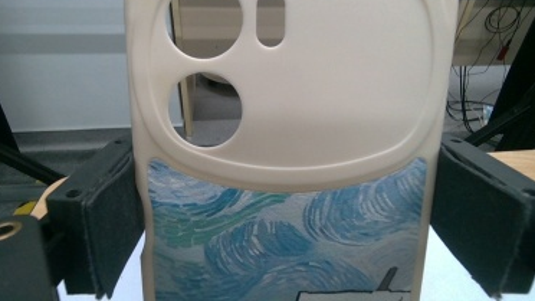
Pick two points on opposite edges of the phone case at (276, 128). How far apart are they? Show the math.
Physical size ≈ 7.4 cm
Edge pixels: (133, 128), (442, 128)
Size in the image = 442 − 133 = 309 px
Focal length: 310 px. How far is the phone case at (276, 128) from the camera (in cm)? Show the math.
Distance from the camera = focal length × physical size / size in the image = 310 × 7.4 / 309 = 7.4 cm
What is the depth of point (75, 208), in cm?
6.1
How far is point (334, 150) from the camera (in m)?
0.075
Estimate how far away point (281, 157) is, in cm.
7.6
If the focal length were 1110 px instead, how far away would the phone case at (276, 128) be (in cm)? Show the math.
Distance from the camera = focal length × physical size / size in the image = 1110 × 7.4 / 309 = 26.6 cm
